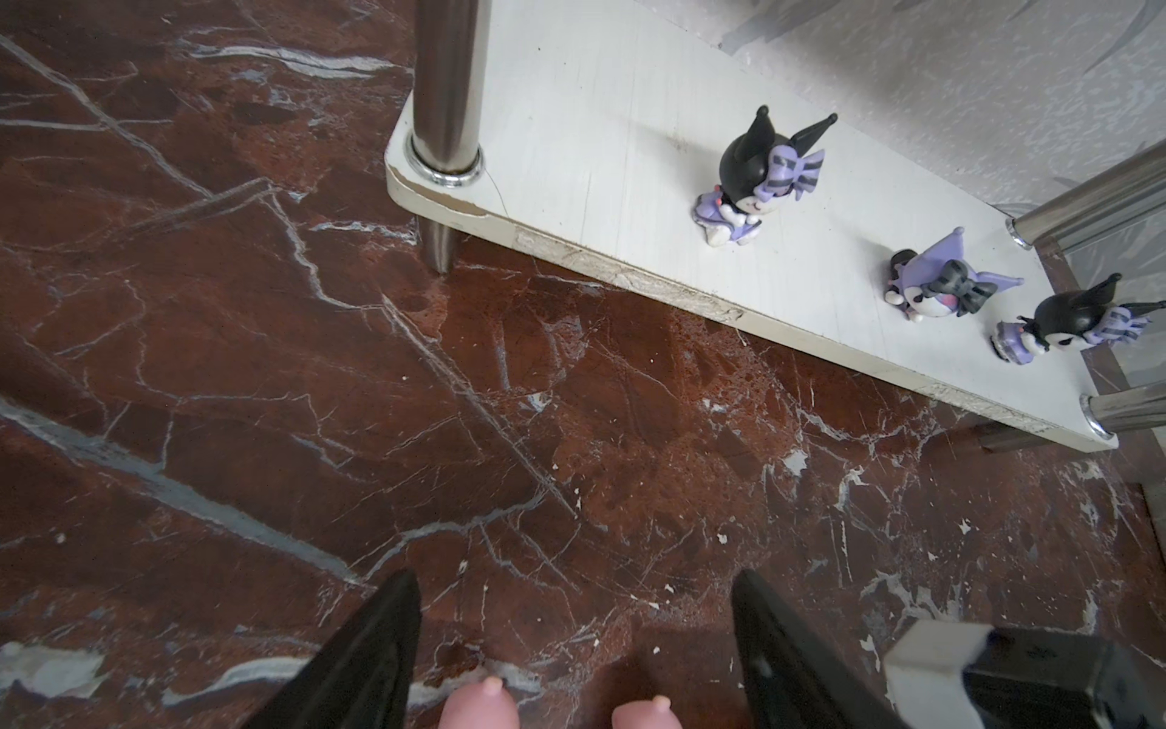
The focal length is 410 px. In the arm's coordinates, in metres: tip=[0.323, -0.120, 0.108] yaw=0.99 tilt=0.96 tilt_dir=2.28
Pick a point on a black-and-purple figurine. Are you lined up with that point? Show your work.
Black-and-purple figurine: at (933, 287)
Spot straight below the gripper: (494, 587)
Offset right in the image ≈ 0.205 m
Offset up in the image ≈ 0.131 m
Image right, in the arm's axes = (cos(yaw), sin(yaw)) = (cos(0.99), sin(0.99)) = (0.549, 0.836)
Image up, in the arm's axes = (-sin(yaw), cos(yaw)) = (-0.836, 0.549)
Move = offset right · image right + offset up · image up = 0.205 · (0.549, 0.836) + 0.131 · (-0.836, 0.549) = (0.003, 0.243) m
Goal = tip + move = (0.323, -0.120) + (0.003, 0.243) = (0.326, 0.123) m
Length of the move = √(0.003² + 0.243²) = 0.243 m
Lined up (within 0.02 m)? 0.243 ≥ 0.02, so no
